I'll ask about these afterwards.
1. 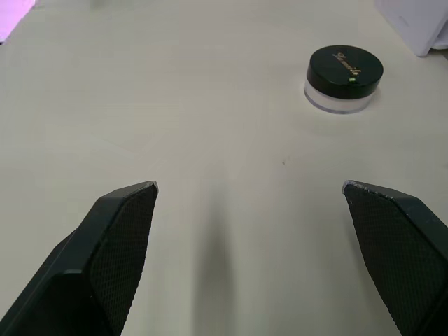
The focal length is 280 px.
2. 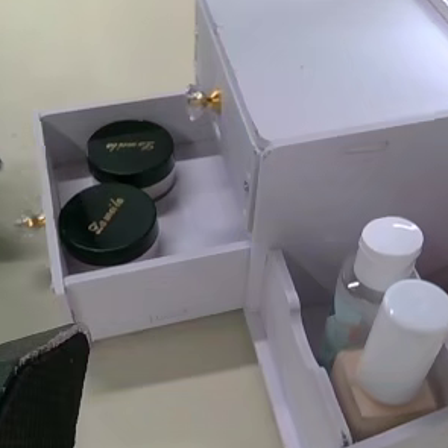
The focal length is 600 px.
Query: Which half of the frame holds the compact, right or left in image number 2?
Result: left
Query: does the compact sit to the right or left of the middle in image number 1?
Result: right
